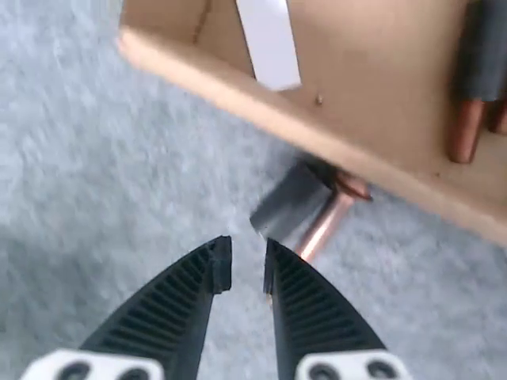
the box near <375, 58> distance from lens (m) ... 0.140
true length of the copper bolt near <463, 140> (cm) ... 2.4
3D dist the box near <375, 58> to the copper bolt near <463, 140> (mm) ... 46
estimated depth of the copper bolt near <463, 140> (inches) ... 5.4
